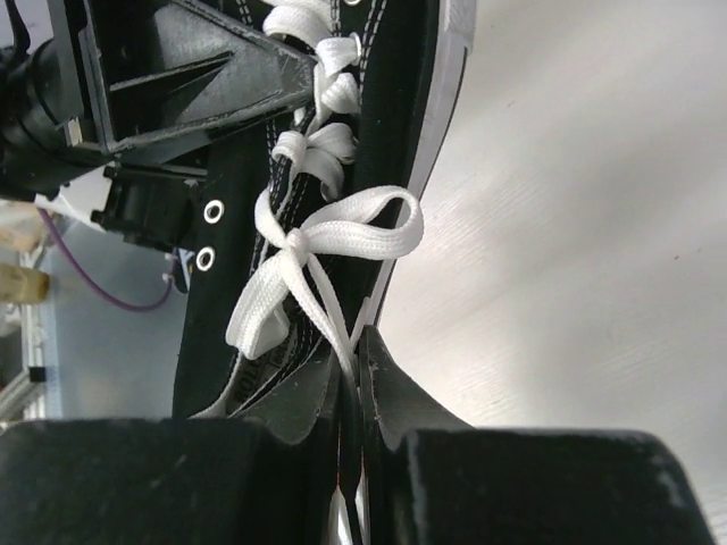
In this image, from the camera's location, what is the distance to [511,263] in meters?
0.362

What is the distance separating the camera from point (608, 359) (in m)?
0.311

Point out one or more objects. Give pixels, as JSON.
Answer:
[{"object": "black shoe", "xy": [256, 239]}]

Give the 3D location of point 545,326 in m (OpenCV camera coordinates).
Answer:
(0.139, 0.038, 0.339)

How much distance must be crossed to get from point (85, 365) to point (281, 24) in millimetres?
727

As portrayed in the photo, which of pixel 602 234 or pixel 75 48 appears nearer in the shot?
pixel 75 48

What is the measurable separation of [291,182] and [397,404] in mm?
80

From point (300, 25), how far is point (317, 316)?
94mm

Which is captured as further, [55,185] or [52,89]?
[55,185]

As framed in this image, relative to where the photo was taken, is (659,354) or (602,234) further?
(602,234)

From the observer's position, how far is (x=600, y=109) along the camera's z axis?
345 mm

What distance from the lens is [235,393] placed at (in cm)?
14.5

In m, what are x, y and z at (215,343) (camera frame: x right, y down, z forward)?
(-0.050, 0.023, 0.150)

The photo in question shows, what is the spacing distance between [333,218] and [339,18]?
6.5 cm

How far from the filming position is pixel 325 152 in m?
0.139

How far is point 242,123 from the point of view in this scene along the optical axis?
155 millimetres

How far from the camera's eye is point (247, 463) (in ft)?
0.109

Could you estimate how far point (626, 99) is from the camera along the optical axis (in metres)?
0.336
